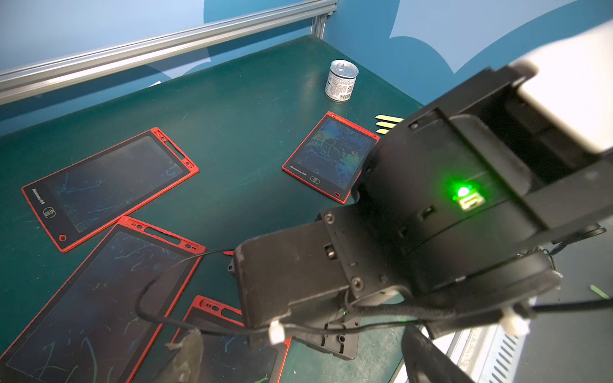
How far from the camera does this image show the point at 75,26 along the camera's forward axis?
38.0 cm

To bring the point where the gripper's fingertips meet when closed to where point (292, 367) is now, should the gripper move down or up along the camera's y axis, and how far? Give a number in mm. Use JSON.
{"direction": "down", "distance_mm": 137}

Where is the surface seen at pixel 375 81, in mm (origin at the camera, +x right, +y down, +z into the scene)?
(218, -351, 635)

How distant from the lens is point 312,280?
106mm

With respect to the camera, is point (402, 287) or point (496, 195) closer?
point (496, 195)

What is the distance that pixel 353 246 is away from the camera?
118 mm

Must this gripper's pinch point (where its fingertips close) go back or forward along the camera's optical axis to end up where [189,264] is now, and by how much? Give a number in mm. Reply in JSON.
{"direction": "forward", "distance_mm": 217}

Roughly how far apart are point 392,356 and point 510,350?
191 millimetres

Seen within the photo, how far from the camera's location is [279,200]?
1.276 feet

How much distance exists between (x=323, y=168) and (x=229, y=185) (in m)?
0.186

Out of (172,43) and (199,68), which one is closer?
(172,43)

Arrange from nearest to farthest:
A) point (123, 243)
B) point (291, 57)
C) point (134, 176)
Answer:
point (123, 243), point (134, 176), point (291, 57)

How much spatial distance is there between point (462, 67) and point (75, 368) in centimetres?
90.0

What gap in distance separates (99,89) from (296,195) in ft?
1.479

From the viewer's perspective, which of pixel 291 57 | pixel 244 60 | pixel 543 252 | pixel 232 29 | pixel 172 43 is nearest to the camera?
pixel 543 252

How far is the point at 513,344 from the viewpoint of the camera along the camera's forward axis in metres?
0.325

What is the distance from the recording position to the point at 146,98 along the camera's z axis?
1.533 ft

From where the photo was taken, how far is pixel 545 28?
44.4cm

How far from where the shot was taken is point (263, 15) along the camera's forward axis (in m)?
0.569

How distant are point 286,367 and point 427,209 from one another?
0.874ft

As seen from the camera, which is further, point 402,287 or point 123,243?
point 123,243

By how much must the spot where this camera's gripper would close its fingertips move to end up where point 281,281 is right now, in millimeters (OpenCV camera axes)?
(-10, -17, 9)

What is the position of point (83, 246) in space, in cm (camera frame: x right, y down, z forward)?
(-31.2, 4.9, 30.5)

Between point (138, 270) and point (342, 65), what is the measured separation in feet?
1.909

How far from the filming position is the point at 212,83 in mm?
523

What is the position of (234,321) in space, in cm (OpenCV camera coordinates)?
(-9.0, 14.0, 28.5)

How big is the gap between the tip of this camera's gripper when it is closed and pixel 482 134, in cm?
11.6
